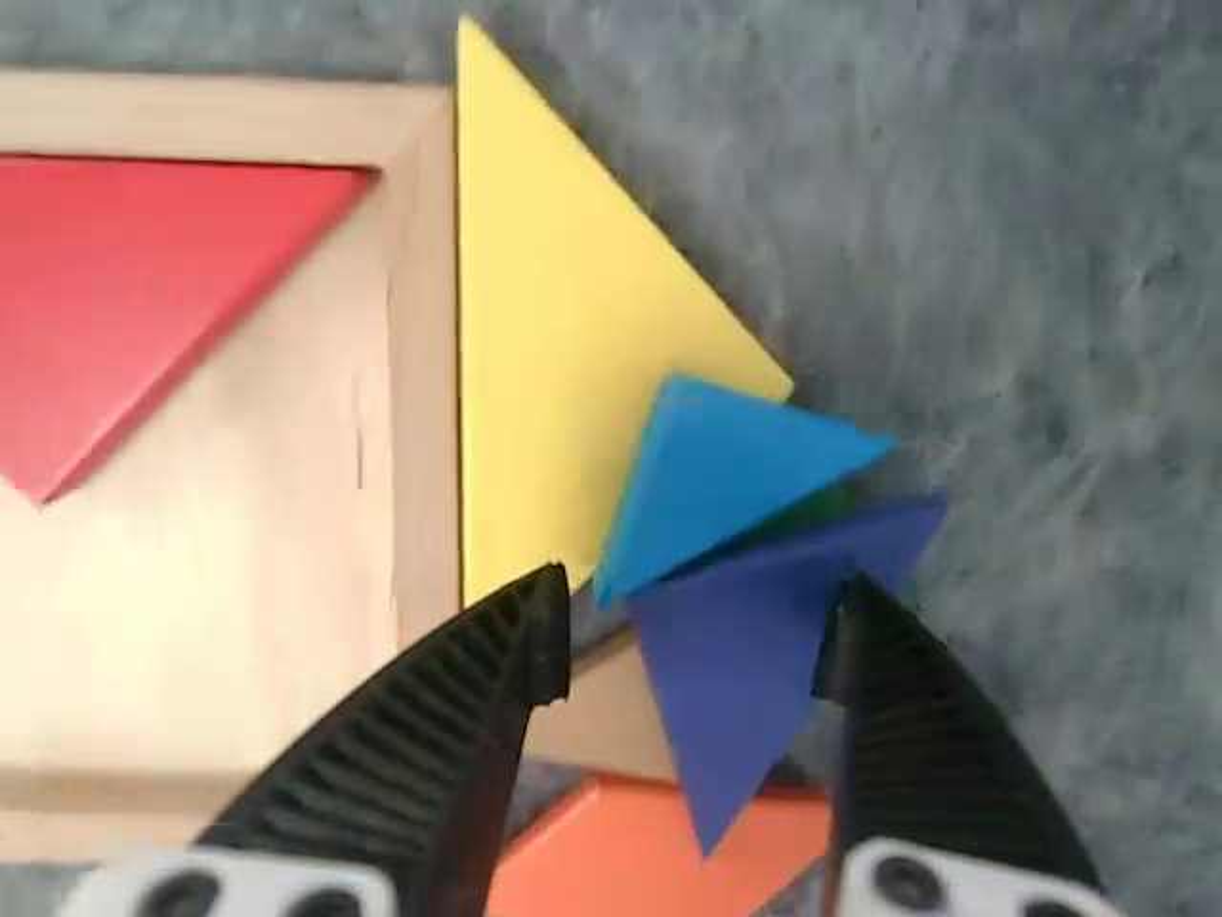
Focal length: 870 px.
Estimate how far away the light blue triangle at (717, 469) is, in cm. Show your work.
Actual span ~ 2.6 cm
Edges: (669, 378), (749, 530)
Span in pixels = sqrt((749 - 669)**2 + (530 - 378)**2) = 172 px
Distance = focal length * actual span / span in pixels = 870 * 2.6 / 172 = 13.2 cm
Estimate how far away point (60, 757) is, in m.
0.153
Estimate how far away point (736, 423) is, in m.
0.125
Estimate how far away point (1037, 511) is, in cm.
14.4
